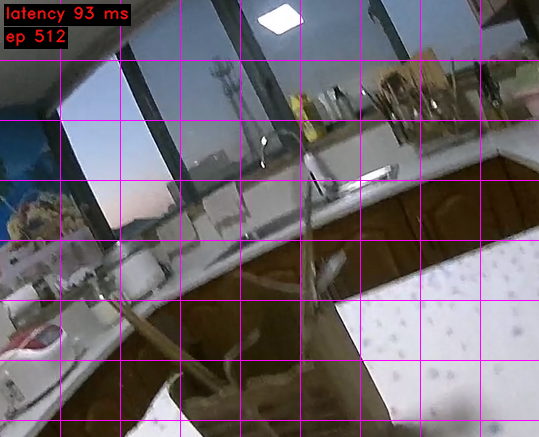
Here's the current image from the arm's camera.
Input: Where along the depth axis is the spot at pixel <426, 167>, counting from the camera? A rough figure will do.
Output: 134 cm
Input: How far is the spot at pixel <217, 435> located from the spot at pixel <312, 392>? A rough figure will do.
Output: 11 cm
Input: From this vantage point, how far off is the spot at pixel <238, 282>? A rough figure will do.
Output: 35 cm
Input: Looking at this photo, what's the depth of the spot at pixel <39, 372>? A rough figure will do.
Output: 118 cm
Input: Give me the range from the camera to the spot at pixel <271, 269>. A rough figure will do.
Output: 148 cm
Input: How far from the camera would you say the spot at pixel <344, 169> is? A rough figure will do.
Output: 184 cm
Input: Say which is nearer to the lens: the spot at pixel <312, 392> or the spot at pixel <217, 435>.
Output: the spot at pixel <312, 392>
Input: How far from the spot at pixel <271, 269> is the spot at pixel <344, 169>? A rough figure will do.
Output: 62 cm
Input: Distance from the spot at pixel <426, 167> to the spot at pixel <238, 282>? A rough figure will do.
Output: 116 cm
